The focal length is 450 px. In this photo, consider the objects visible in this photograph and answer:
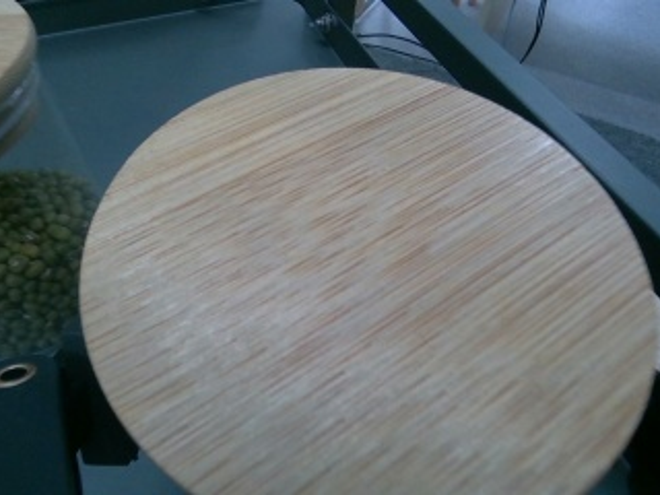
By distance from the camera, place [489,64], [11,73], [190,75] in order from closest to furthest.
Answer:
[11,73]
[489,64]
[190,75]

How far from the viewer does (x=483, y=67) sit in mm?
142

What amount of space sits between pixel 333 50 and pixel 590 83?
1.573m

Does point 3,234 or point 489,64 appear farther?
point 489,64

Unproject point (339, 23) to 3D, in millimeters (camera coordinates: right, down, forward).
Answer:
(4, -113, 226)

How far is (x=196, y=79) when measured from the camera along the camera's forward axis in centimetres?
23.0

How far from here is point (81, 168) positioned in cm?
11.6

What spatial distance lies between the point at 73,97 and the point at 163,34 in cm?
6.6

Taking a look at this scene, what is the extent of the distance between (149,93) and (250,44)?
0.213 feet

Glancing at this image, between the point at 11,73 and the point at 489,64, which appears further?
the point at 489,64

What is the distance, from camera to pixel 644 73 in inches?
60.95

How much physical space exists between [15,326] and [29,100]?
6.3cm

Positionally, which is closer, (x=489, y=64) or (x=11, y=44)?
(x=11, y=44)

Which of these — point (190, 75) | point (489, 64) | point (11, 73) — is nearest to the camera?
point (11, 73)

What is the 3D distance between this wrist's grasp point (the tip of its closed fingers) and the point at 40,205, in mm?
72

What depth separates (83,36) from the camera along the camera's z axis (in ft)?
0.805

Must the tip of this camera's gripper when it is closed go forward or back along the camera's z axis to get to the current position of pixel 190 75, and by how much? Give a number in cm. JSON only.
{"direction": "forward", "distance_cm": 11.8}

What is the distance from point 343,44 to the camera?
0.753ft

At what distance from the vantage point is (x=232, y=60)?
0.784ft

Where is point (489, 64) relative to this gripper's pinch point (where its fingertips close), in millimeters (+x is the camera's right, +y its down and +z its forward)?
(50, -65, 29)

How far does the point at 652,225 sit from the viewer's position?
0.345 ft

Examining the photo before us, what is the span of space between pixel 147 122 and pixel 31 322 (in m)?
0.125

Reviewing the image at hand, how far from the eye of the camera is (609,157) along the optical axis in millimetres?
118

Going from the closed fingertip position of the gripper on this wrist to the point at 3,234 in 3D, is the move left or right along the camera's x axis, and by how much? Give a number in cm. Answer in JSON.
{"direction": "left", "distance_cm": 7.5}

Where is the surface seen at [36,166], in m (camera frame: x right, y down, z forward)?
(-0.067, -0.019, 0.097)

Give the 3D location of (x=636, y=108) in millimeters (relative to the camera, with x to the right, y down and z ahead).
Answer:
(931, -426, 1448)

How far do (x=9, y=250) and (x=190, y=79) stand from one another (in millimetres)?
157
